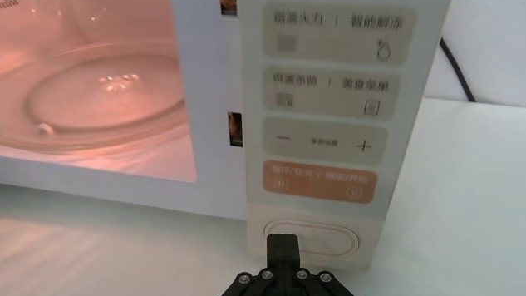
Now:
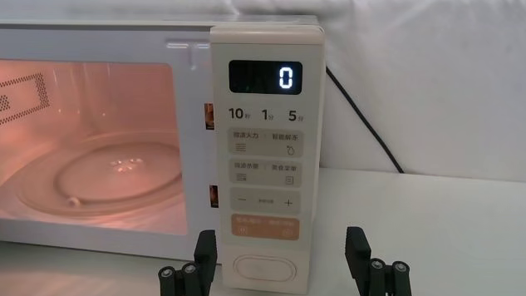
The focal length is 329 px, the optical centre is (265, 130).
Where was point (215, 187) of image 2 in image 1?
[238, 115]
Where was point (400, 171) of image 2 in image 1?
[471, 99]
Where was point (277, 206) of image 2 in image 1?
[344, 151]
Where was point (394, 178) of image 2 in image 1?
[464, 109]
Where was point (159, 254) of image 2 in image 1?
[158, 203]
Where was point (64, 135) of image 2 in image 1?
[42, 44]
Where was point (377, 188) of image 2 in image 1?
[443, 120]
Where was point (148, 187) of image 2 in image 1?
[145, 112]
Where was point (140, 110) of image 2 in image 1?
[137, 13]
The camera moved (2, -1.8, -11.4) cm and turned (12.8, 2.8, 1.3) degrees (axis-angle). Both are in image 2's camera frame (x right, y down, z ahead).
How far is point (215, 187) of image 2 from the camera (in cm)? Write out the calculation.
Same point in image 1: (238, 115)
Lens distortion: small
With the camera's turn undone = (238, 115) rotated by (-12.8, -2.8, -1.3) degrees = (222, 190)
Parallax in x = 222 - 215 = 7 px, too small to triangulate
Estimated depth ≈ 28.1 cm
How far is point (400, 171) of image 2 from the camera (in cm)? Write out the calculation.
Same point in image 1: (471, 99)
Lens distortion: small
With the camera's turn undone = (471, 99) rotated by (-12.8, -2.8, -1.3) degrees = (450, 168)
Parallax in x = 450 - 400 = 50 px
Pixels from centre = 450 - 265 = 185 px
Depth = (focal length × move right - pixels from centre × move ahead) / parallax = (329 × 2 - 185 × (-11.4)) / 50 = (658 - (-2109)) / 50 = 2767 / 50 = 55.3 cm
